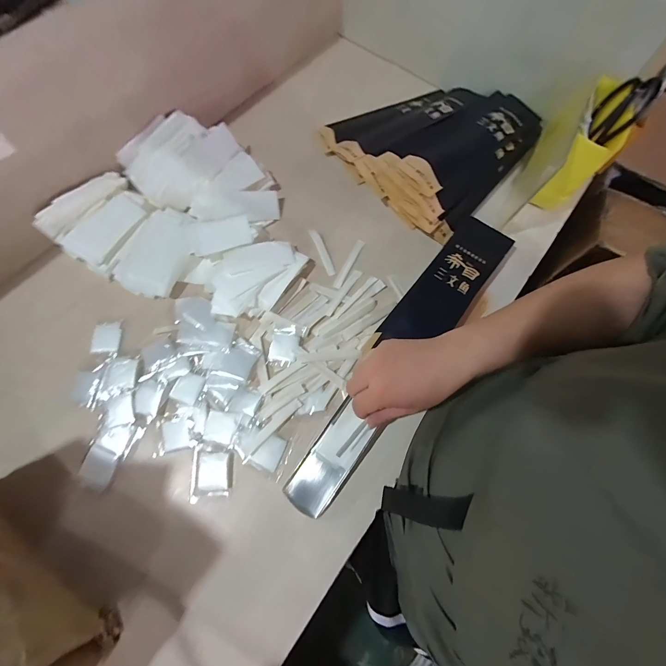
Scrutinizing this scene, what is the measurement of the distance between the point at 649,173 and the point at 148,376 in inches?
44.27

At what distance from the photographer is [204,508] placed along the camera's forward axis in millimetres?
376

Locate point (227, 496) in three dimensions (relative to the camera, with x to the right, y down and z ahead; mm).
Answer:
(-127, 198, 377)

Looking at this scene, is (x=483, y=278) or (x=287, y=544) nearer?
(x=287, y=544)

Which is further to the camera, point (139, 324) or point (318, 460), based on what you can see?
point (139, 324)

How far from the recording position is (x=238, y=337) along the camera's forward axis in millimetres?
435

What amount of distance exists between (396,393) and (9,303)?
0.563 meters

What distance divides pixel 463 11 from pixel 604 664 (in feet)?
2.595

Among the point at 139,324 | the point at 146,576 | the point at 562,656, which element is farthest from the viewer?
the point at 139,324

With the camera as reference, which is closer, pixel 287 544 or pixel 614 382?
pixel 614 382

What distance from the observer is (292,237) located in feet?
1.619

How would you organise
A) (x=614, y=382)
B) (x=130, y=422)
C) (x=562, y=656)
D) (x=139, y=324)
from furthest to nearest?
(x=139, y=324)
(x=130, y=422)
(x=614, y=382)
(x=562, y=656)

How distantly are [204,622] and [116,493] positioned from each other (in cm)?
17.5

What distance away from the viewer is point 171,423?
40.6 cm

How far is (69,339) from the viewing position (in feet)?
1.534

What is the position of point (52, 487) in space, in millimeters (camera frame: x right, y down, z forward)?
(-329, 182, 366)

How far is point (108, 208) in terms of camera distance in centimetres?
44.3

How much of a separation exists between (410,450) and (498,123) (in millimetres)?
522

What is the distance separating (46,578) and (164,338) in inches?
10.77

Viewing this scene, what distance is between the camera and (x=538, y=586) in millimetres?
180

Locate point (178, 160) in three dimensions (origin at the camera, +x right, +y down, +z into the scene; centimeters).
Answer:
(-23.2, -25.9, 47.0)

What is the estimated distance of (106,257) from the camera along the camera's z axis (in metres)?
0.453

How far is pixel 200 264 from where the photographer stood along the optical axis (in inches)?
18.44
